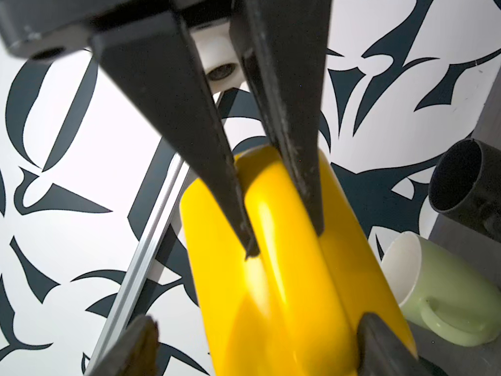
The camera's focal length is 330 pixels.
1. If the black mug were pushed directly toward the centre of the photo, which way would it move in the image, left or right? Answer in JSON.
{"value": "left"}
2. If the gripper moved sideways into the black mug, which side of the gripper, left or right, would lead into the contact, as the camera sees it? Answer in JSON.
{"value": "right"}
